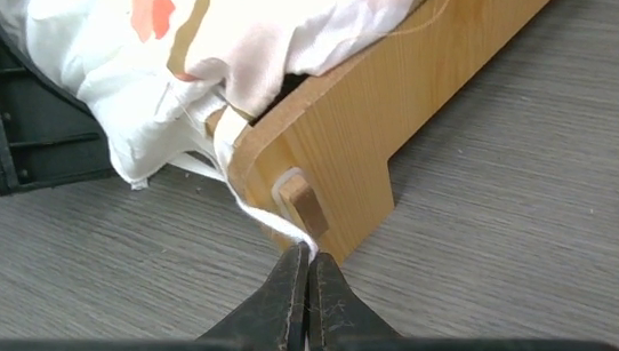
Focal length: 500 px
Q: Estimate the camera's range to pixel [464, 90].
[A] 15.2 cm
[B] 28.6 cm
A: [B] 28.6 cm
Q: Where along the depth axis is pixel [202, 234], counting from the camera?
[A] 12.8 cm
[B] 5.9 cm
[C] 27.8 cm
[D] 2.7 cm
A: [C] 27.8 cm
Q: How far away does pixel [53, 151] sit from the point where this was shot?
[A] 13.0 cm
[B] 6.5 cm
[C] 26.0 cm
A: [C] 26.0 cm
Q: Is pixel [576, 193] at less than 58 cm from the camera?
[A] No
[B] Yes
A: [B] Yes
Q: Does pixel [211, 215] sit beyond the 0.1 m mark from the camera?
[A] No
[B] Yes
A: [B] Yes
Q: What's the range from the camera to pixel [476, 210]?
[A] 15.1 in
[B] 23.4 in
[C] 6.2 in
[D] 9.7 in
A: [D] 9.7 in
